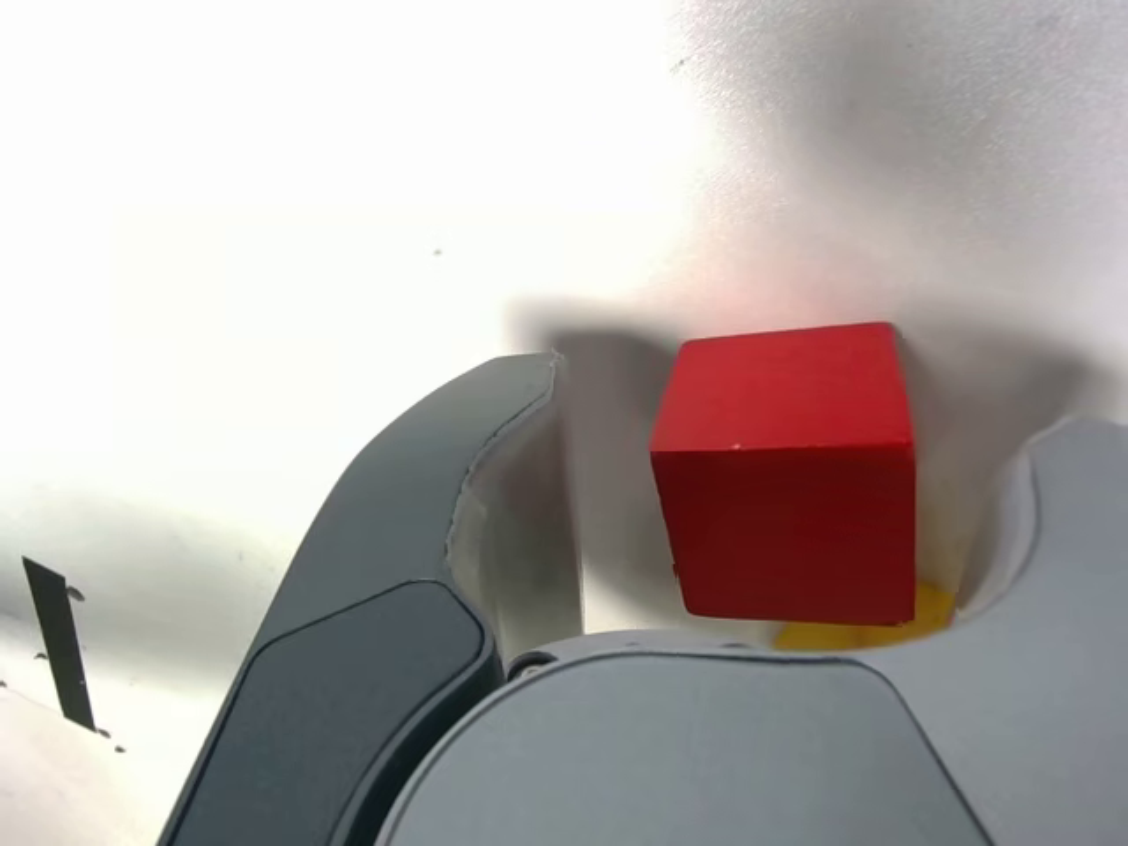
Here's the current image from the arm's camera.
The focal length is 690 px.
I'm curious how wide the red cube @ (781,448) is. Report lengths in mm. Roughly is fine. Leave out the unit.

39

